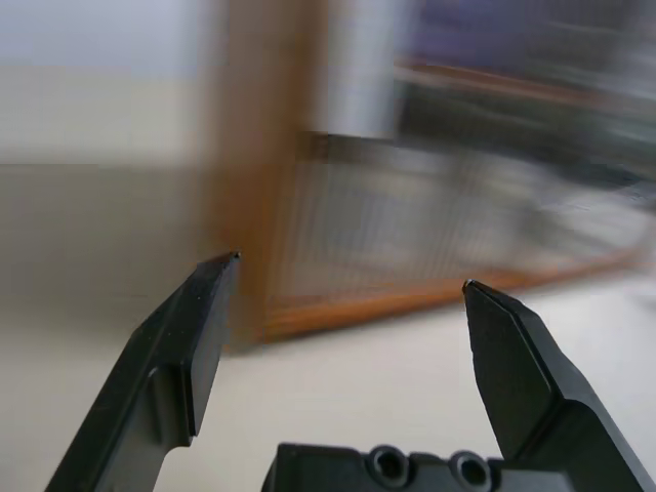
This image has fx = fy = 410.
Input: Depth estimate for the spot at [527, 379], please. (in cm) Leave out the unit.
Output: 7.6
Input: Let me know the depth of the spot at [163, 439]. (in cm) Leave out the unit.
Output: 7.2
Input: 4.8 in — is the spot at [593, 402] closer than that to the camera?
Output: yes
